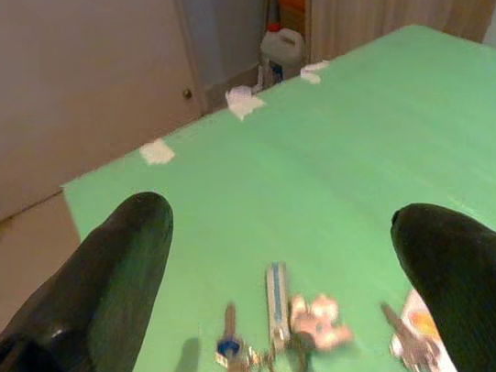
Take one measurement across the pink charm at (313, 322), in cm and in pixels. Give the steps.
Physical size ≈ 3.4 cm
Opposite edges: (295, 332), (338, 310)
Size in pixels = √((338 - 295)² + (332 - 310)²) = 48 px
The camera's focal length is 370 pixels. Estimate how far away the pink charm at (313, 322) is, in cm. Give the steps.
Distance = focal length · physical size / size in pixels = 370 · 3.4 / 48 = 26.2 cm
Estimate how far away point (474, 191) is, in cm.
35.8
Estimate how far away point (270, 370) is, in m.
0.26
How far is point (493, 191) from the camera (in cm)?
35.5
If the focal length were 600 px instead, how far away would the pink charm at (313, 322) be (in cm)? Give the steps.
Distance = focal length · physical size / size in pixels = 600 · 3.4 / 48 = 42.5 cm
